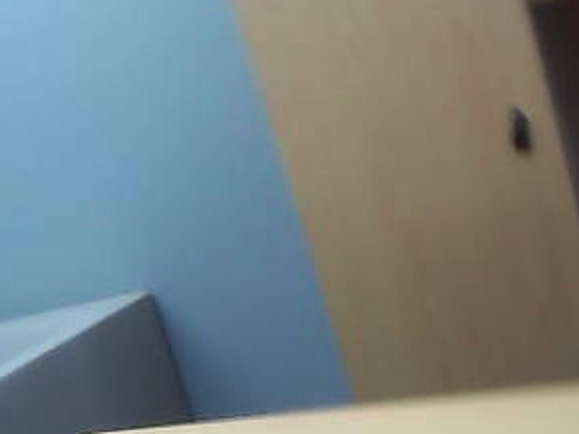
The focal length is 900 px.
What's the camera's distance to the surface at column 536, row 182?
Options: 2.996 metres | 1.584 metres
1.584 metres
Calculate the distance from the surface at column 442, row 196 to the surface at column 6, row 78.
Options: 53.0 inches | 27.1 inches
53.0 inches
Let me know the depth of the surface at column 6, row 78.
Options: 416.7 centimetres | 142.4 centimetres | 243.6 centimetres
243.6 centimetres
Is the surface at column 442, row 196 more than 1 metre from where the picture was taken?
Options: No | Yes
Yes
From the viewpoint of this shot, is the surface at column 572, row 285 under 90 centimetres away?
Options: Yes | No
No
